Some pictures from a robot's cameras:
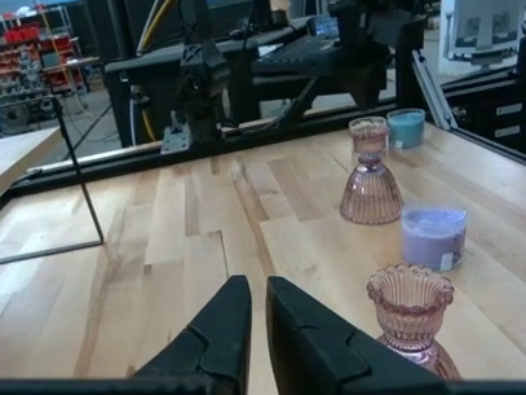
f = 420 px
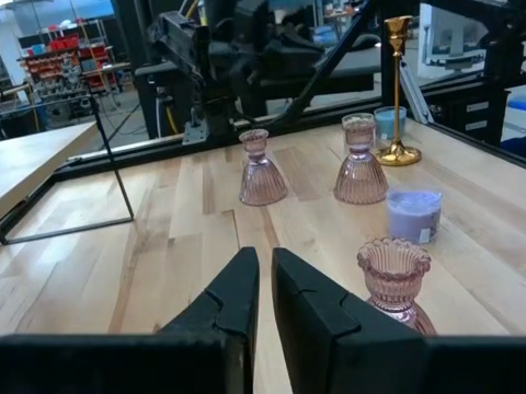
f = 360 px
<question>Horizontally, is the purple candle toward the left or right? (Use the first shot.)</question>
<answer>right</answer>
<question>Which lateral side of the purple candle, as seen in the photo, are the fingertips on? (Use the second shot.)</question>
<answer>left</answer>
